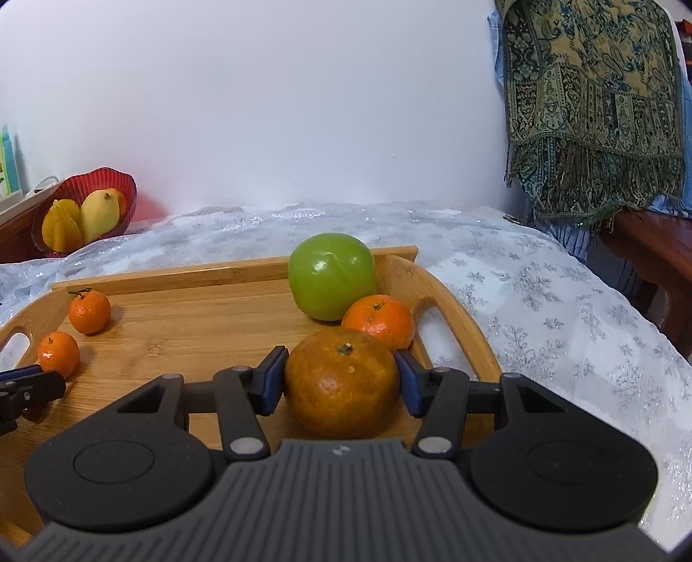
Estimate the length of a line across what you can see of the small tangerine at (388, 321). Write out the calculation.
Actual size ≈ 3.9 cm
Edge pixels: (351, 304), (414, 333)
Apparent size = √((414 - 351)² + (333 - 304)²) = 69 px
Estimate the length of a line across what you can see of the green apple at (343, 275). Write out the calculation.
Actual size ≈ 5.5 cm
Edge pixels: (288, 280), (375, 273)
Apparent size = √((375 - 288)² + (280 - 273)²) = 87 px
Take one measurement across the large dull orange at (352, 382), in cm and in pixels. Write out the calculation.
Actual size ≈ 4.3 cm
Edge pixels: (285, 382), (398, 382)
Apparent size = 398 - 285 = 113 px
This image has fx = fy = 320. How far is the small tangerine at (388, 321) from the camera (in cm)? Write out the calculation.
Depth = focal length × actual size / apparent size = 320 × 3.9 / 69 = 18.1 cm
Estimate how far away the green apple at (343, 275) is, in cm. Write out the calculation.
Depth = focal length × actual size / apparent size = 320 × 5.5 / 87 = 20.2 cm
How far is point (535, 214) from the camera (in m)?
0.461
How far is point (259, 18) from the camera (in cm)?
42.0
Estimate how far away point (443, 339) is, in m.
0.196
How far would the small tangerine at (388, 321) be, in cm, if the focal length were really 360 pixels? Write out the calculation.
Depth = focal length × actual size / apparent size = 360 × 3.9 / 69 = 20.3 cm
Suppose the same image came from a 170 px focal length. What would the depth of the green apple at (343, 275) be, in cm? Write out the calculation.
Depth = focal length × actual size / apparent size = 170 × 5.5 / 87 = 10.7 cm
